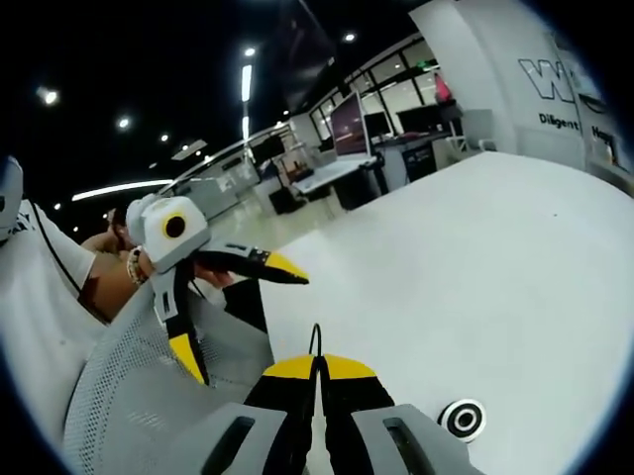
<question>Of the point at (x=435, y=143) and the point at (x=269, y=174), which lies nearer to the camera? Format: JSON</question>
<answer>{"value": "point at (x=435, y=143)"}</answer>
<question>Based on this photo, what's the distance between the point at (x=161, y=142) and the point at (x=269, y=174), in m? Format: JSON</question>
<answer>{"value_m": 2.37}</answer>
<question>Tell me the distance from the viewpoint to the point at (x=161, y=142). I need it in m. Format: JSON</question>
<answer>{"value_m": 2.77}</answer>
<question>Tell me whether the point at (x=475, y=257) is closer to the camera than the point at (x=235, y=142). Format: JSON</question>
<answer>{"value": true}</answer>
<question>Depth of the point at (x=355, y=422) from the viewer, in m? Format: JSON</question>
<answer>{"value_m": 0.05}</answer>
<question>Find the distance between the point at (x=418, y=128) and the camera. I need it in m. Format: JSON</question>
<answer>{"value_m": 2.41}</answer>
